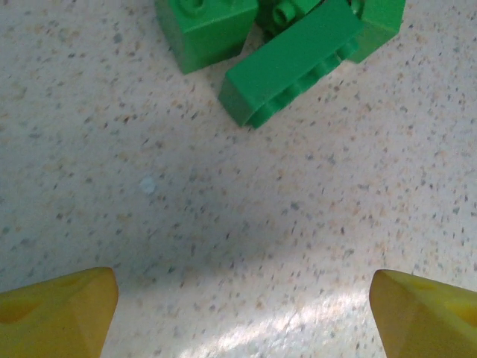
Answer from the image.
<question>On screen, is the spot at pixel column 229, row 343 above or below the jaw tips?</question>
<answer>below</answer>
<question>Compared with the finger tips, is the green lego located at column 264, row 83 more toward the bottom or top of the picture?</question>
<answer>top</answer>
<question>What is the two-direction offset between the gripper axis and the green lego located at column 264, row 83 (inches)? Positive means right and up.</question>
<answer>0.3, 2.1</answer>
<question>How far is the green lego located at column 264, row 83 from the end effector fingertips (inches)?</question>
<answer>3.0</answer>
